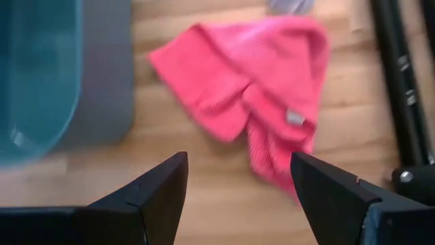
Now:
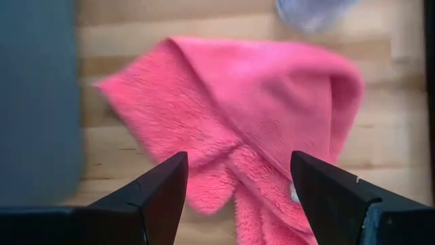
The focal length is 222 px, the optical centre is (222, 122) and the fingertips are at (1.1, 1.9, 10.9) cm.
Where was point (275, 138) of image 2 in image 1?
[273, 78]
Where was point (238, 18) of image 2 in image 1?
[242, 9]
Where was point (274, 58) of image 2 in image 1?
[268, 26]
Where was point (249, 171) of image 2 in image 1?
[256, 105]
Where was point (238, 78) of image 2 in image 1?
[244, 41]
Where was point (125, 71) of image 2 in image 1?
[166, 47]
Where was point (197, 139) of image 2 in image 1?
[217, 89]
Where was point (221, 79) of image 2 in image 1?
[233, 44]
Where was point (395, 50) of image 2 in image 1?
[352, 25]
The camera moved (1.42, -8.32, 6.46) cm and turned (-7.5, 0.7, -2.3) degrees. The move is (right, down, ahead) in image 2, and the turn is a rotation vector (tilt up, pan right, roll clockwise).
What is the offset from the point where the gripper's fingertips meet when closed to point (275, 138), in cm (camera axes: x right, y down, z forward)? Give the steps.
In image 1: (273, 78)
Lens distortion: small
Corrected for the turn = (273, 78) rotated by (7.5, -0.7, 2.3) degrees = (274, 49)
Disparity in y = 49 - 138 = -89 px
Pixels from centre = 49 - 122 = -73 px
Depth = (focal length * move down - pixels from centre * move ahead) / disparity = (222 * (-8.32) - (-73) * 6.46) / (-89) = (-1847.04 - (-471.58)) / (-89) = -1375.46 / (-89) = 15.5 cm
Right of the camera = (x - centre x) * depth / focal length = (275 - 222) * 15.5 / 222 = 3.7 cm
Down from the camera = (y - centre y) * depth / focal length = (138 - 122) * 15.5 / 222 = 1.1 cm
From the fingertips = (right, down, depth) - fingertips = (3.7, 1.1, 15.5) - (1.1, 1.9, 10.9) = (2.6, -0.8, 4.6) cm
If I closed now, would that point be between the fingertips? no
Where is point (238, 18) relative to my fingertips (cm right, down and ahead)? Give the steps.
In image 1: (242, 9)
Lens distortion: small
Corrected for the turn = (242, 9) rotated by (7.5, -0.7, 2.3) degrees = (246, -29)
Disparity in y = -29 - 18 = -47 px
Pixels from centre = -29 - 122 = -151 px
Depth = (focal length * move down - pixels from centre * move ahead) / disparity = (222 * (-8.32) - (-151) * 6.46) / (-47) = (-1847.04 - (-975.46)) / (-47) = -871.58 / (-47) = 18.5 cm
Right of the camera = (x - centre x) * depth / focal length = (238 - 222) * 18.5 / 222 = 1.3 cm
Down from the camera = (y - centre y) * depth / focal length = (18 - 122) * 18.5 / 222 = -8.7 cm
From the fingertips = (right, down, depth) - fingertips = (1.3, -8.7, 18.5) - (1.1, 1.9, 10.9) = (0.2, -10.6, 7.6) cm
If I closed now, would that point be between the fingertips? no
